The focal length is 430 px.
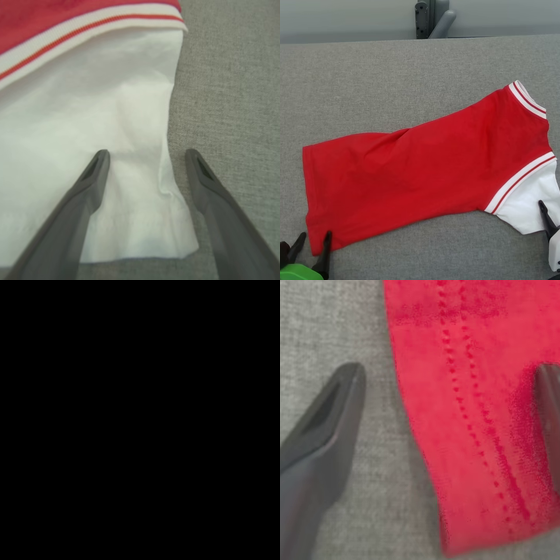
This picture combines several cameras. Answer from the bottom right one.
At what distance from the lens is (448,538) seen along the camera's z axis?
3.53 inches

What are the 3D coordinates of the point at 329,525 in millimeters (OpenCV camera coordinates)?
(-18, 20, 89)

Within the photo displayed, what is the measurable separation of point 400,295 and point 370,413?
0.088 ft

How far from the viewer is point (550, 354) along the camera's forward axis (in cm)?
9.9

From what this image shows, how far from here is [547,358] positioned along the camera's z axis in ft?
0.323

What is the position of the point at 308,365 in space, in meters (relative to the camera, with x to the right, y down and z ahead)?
(-0.024, -0.012, 0.092)

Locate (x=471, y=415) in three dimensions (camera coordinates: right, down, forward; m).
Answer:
(0.011, -0.001, 0.093)

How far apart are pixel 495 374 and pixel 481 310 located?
0.050ft

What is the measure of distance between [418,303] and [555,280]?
0.035 meters

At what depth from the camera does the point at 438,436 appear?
9.3 centimetres

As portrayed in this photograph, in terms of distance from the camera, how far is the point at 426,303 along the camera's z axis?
0.095 metres

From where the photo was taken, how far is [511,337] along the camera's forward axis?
9.8 cm

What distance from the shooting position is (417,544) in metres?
0.091

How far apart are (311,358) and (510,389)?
4.4cm

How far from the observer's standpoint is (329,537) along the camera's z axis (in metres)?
0.089

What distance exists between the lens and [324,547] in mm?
88
